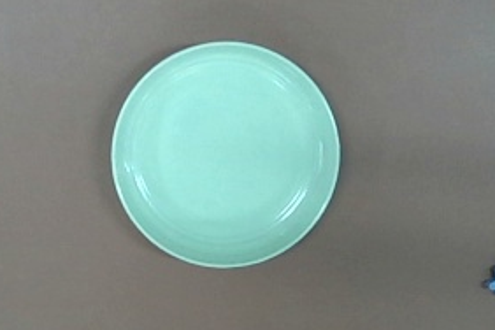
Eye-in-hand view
The green plate seen at [225, 153] measures 20.1 centimeters across.
The green plate seen at [225, 153] appears at a camera distance of 61.8 centimeters.
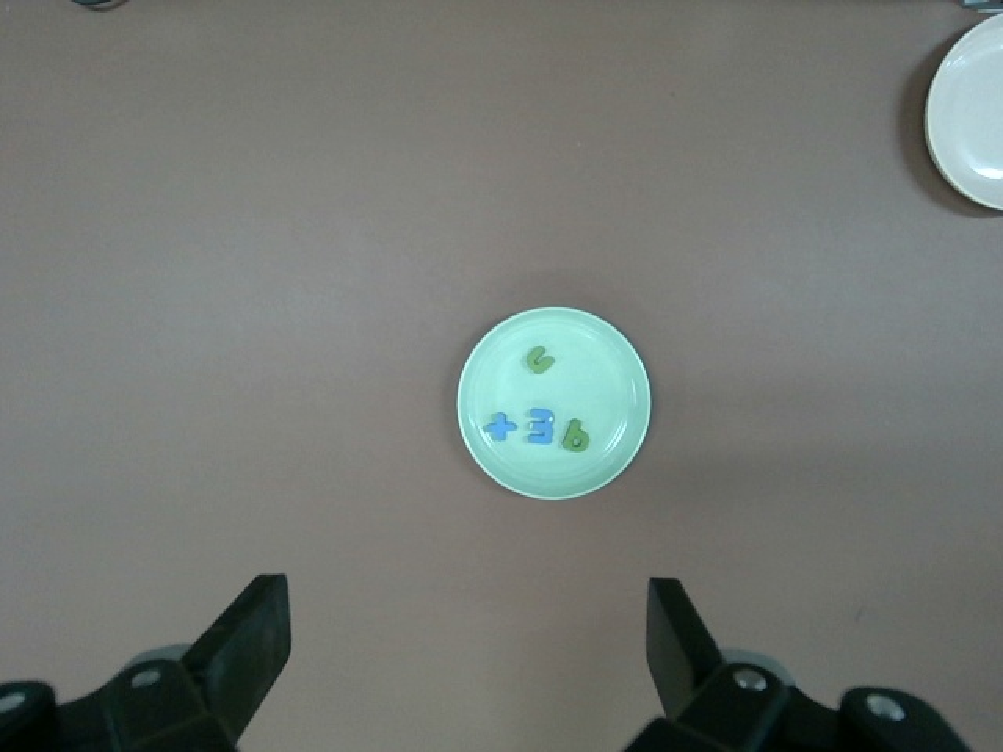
The green plate seen at [604, 368] appears at a camera distance of 64.7 centimeters.
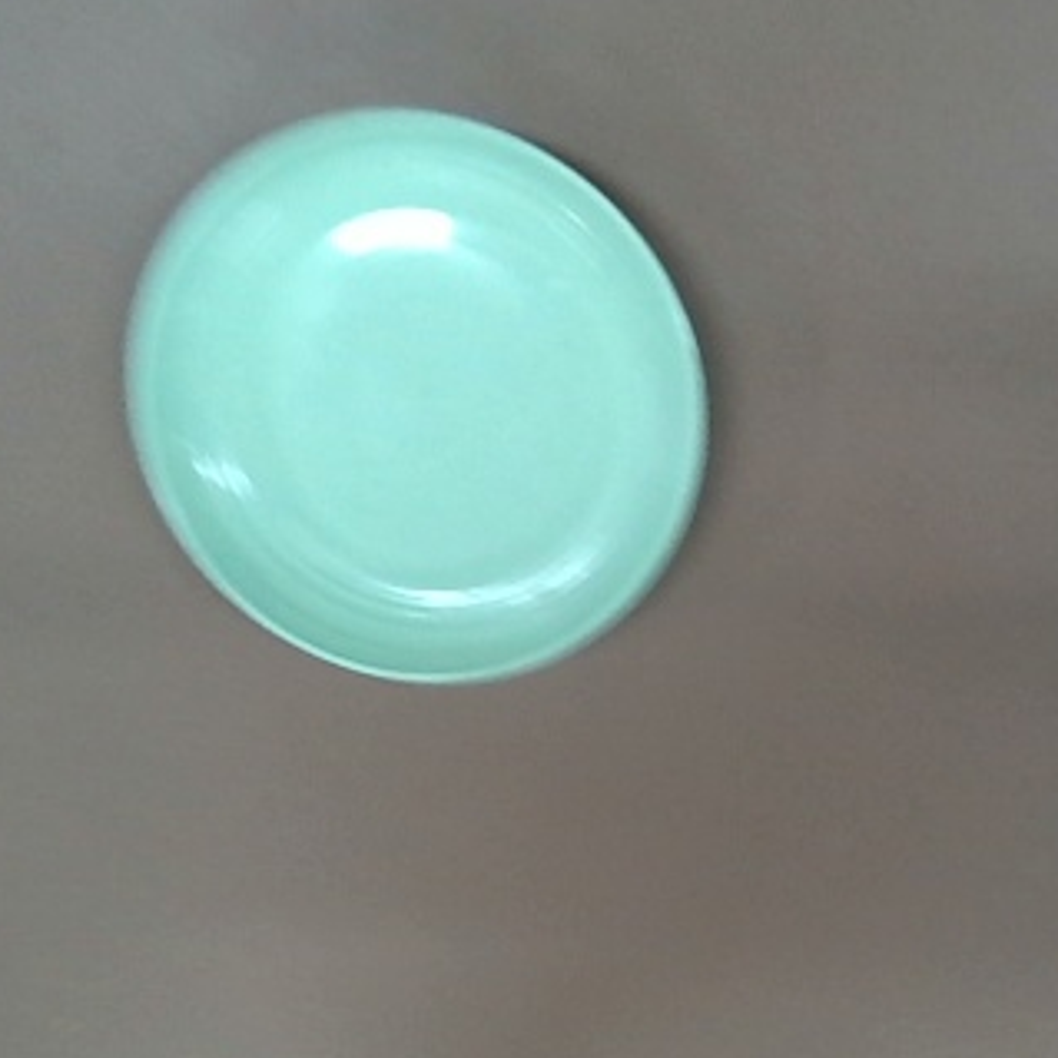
The green plate seen at [416, 399] appears at a camera distance of 47.2 centimeters.
